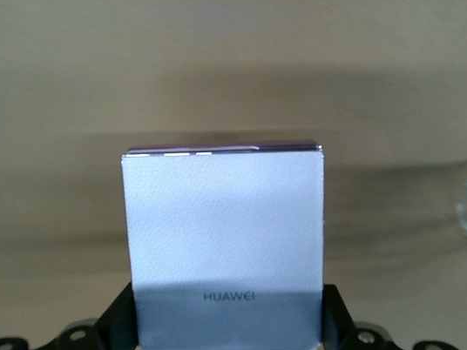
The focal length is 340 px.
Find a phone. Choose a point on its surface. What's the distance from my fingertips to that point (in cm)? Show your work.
Where the fingertips would meet: pixel (236, 295), depth ≈ 16.4 cm
Phone: pixel (226, 218), depth ≈ 12.6 cm
Forward = object depth - fingertip depth = 12.6 - 16.4 = -3.8 cm
Right of the fingertips ≈ -0.1 cm
Down from the fingertips ≈ -4.3 cm
Total distance = sqrt(forward^2 + right^2 + down^2) = sqrt((-3.8)^2 + (-0.1)^2 + (-4.3)^2) = 5.7 cm
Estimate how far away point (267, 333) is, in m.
0.13
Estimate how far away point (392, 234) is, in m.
0.23
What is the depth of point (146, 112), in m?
0.19
